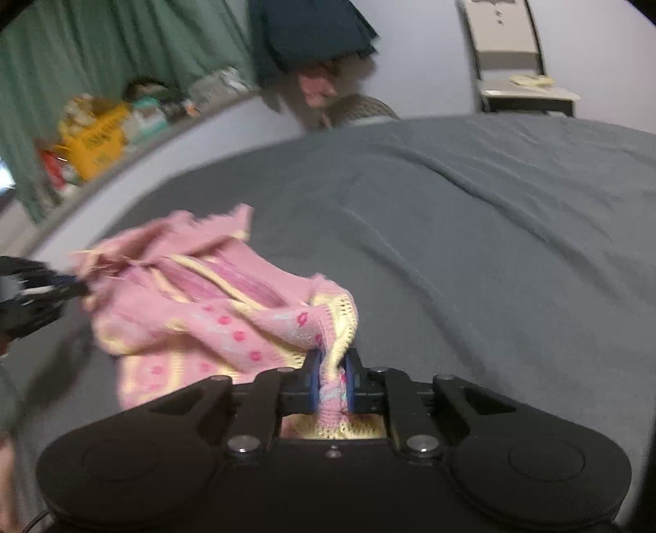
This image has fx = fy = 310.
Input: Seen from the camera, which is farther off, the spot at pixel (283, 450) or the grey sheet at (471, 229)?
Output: the grey sheet at (471, 229)
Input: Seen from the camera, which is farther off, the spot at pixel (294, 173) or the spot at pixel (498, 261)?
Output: the spot at pixel (294, 173)
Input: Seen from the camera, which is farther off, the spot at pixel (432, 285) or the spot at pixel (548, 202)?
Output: the spot at pixel (548, 202)
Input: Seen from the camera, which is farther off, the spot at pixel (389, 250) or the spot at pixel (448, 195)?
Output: the spot at pixel (448, 195)
